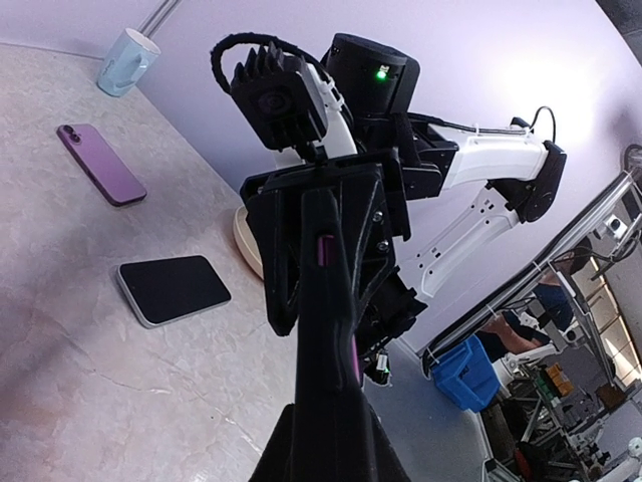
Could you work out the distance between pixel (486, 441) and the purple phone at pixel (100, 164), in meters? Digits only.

0.98

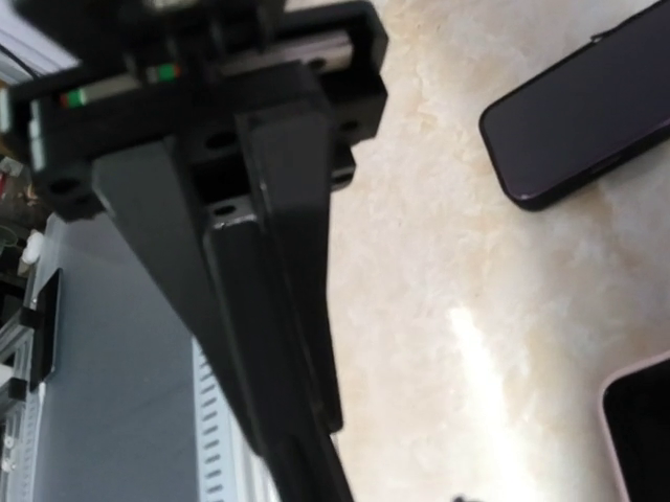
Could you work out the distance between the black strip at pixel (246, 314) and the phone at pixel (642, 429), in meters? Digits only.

0.18

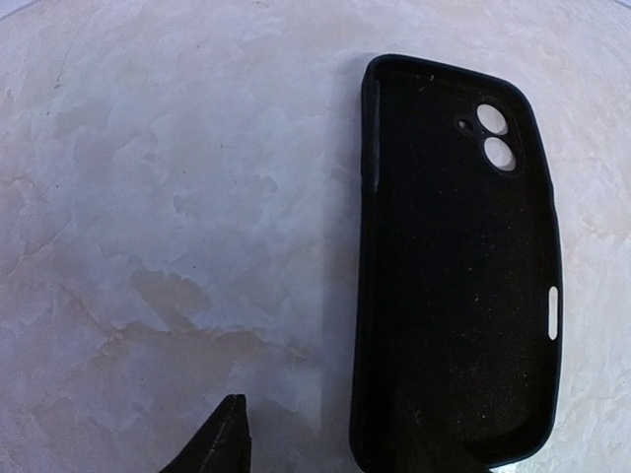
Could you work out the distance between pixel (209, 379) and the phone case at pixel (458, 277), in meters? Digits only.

0.09

